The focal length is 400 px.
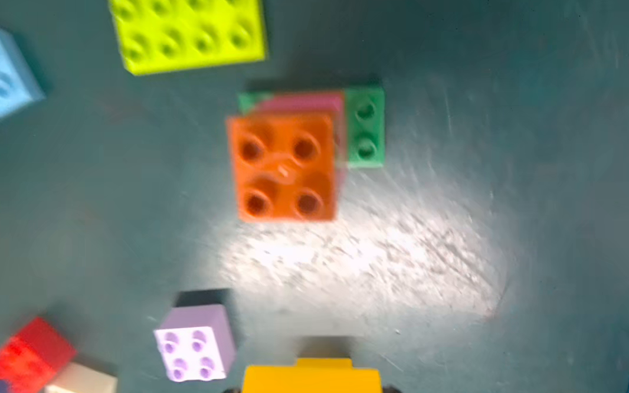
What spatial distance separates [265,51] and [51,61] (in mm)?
110

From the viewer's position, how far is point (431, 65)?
17.2 cm

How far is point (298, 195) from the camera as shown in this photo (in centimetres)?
12.4

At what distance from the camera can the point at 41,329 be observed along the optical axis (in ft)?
0.79

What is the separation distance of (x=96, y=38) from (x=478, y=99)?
17.8cm

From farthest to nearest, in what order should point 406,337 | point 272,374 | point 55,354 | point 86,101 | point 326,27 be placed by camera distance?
point 55,354 > point 406,337 > point 86,101 > point 326,27 > point 272,374

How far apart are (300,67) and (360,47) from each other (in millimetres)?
28

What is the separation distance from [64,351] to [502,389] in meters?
0.26

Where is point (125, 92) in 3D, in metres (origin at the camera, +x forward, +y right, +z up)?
(0.192, -0.093, 0.048)

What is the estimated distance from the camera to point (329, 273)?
209mm

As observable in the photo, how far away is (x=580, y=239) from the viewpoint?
0.19m

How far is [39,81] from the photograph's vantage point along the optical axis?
195mm

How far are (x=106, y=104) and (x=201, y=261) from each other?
9.0 cm

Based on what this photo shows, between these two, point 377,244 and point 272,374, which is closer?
point 272,374

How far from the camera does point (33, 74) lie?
194mm

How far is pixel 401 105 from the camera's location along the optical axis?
179 mm

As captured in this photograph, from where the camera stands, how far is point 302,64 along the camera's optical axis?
178 millimetres

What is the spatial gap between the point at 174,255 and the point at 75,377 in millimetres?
108

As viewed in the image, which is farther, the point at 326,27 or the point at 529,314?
the point at 529,314

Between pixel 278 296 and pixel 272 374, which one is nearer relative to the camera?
pixel 272 374

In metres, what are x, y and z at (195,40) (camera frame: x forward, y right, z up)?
(0.166, -0.051, 0.062)

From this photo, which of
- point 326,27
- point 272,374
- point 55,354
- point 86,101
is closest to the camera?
point 272,374

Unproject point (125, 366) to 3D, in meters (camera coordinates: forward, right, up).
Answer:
(0.249, -0.120, -0.100)
